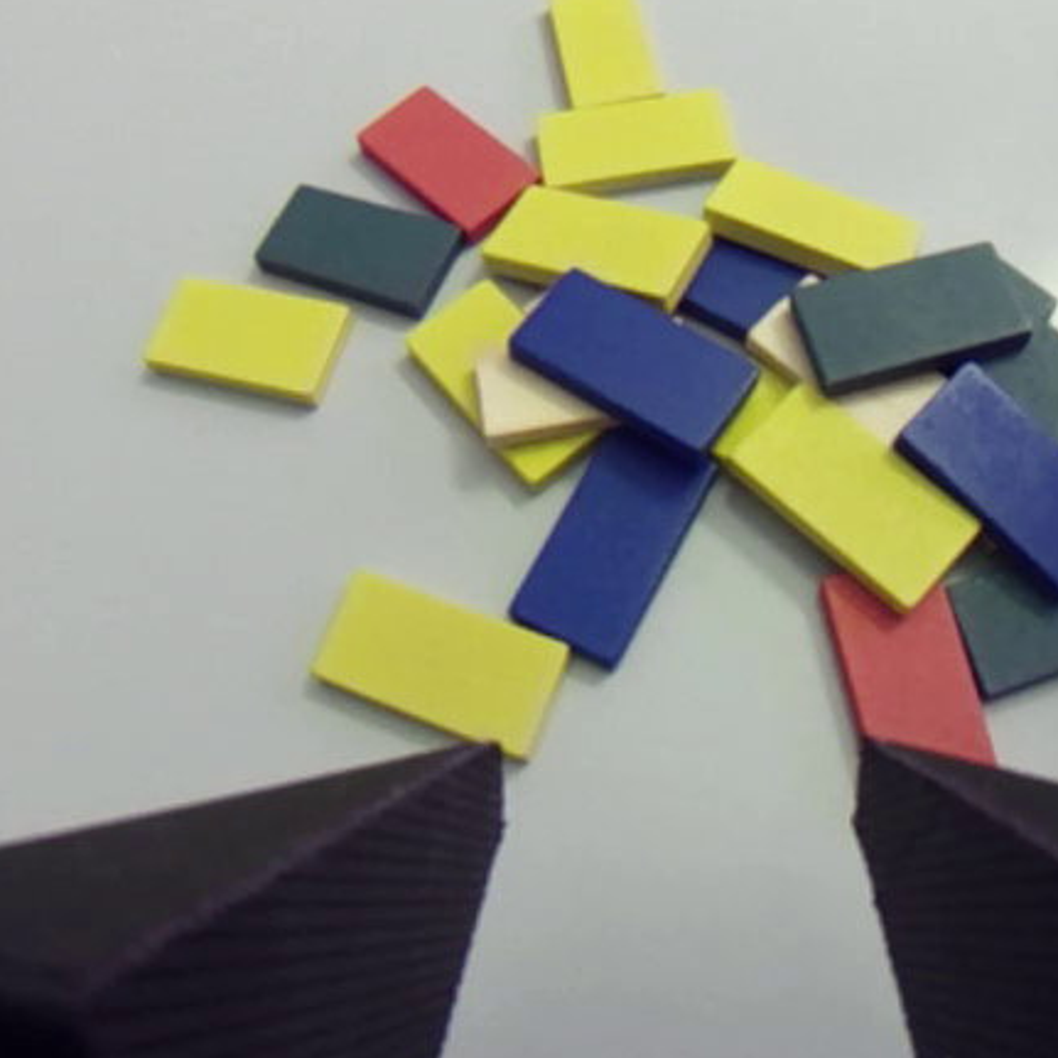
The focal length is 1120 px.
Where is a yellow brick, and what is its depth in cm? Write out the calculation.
Location: (440, 661)
Edge pixels: (418, 718), (461, 608)
Size in the image = sqrt((461 - 418)^2 + (718 - 608)^2) = 118 px
Real size: about 2.1 cm
Depth = focal length * real size / size in the image = 1120 * 2.1 / 118 = 19.9 cm
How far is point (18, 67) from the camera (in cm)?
26.3
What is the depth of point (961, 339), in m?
0.199
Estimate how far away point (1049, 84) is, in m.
0.246
